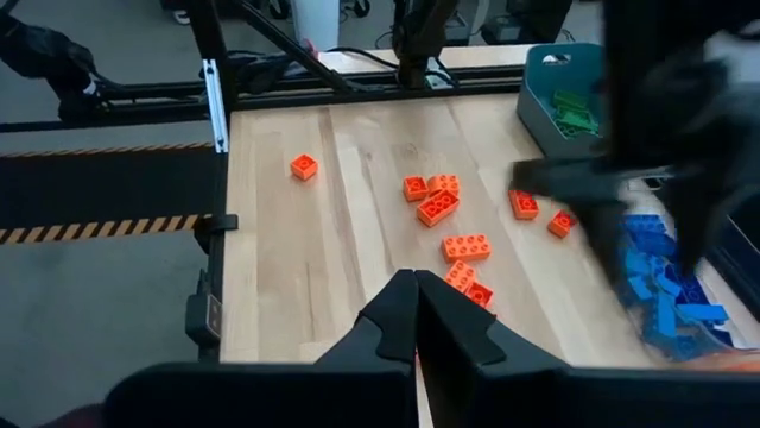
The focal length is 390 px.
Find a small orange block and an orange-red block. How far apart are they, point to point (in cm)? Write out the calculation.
Small orange block: pixel (468, 247), depth ≈ 55.1 cm
Orange-red block: pixel (526, 213), depth ≈ 59.9 cm
Difference across the image ≈ 11.3 cm
Depth difference = 59.9 - 55.1 = 4.8 cm
Total distance = √(difference across the image² + depth difference²) = √(11.3² + 4.8²) = 12.3 cm
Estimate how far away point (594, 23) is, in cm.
280.1
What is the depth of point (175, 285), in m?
1.403
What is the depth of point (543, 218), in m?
0.616
